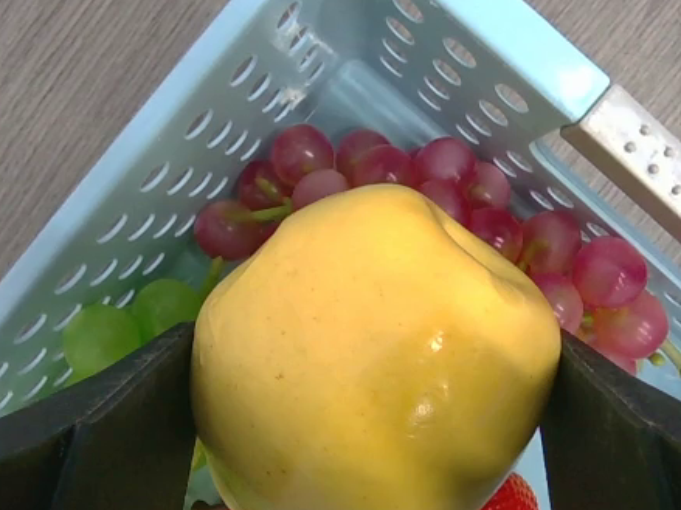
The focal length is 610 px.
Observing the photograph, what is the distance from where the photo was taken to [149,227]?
0.15 metres

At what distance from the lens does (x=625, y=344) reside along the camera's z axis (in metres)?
0.15

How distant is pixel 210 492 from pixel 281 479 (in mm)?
109

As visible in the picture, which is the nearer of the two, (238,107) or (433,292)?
(433,292)

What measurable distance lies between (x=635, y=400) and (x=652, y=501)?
17 mm

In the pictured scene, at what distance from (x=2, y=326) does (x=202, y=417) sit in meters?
0.05

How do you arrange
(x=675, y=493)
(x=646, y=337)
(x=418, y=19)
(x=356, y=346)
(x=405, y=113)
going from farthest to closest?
(x=405, y=113) > (x=646, y=337) > (x=418, y=19) > (x=356, y=346) > (x=675, y=493)

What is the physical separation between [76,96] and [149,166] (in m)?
0.10

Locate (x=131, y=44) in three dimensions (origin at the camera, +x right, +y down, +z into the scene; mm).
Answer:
(-67, -67, 198)

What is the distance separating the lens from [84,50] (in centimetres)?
19.9

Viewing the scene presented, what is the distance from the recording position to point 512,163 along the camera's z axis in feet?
0.53

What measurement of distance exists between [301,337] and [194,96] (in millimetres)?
51

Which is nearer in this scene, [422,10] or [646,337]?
[422,10]

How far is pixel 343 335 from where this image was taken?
0.10 meters

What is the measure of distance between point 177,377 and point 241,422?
2.4 cm

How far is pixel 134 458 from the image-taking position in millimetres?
105

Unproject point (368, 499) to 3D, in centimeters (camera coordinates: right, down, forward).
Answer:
(0.5, 4.2, 10.3)

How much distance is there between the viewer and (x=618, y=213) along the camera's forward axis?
0.14 metres

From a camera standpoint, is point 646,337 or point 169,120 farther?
point 646,337

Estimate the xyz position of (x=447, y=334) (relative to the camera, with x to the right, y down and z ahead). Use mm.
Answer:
(18, 14, 104)

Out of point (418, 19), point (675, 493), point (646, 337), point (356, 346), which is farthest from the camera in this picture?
point (646, 337)

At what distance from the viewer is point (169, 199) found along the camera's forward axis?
5.85 inches

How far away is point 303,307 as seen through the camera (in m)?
0.11
